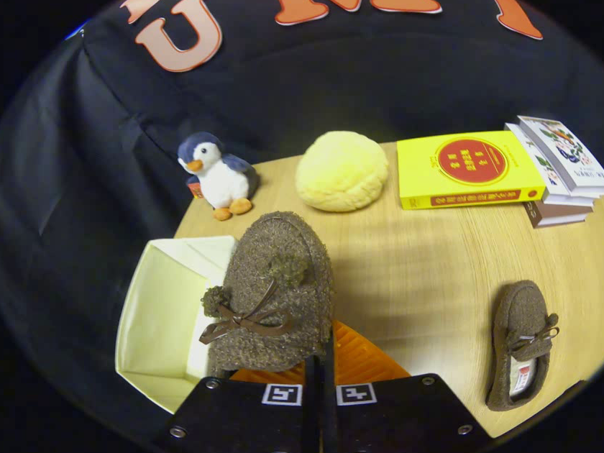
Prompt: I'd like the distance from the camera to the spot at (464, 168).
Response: 32.3 centimeters

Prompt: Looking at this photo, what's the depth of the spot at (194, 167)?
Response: 43.9 centimeters

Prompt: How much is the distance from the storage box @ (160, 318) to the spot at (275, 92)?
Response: 63.0 centimeters

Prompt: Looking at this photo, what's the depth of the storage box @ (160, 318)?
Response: 31.0 centimeters

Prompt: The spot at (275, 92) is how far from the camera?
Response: 52.2 centimeters

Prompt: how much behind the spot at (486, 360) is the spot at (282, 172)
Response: 38.6 centimeters

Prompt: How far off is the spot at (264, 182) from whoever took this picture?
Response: 57.5 centimeters

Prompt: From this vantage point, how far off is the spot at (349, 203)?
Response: 38.1 centimeters

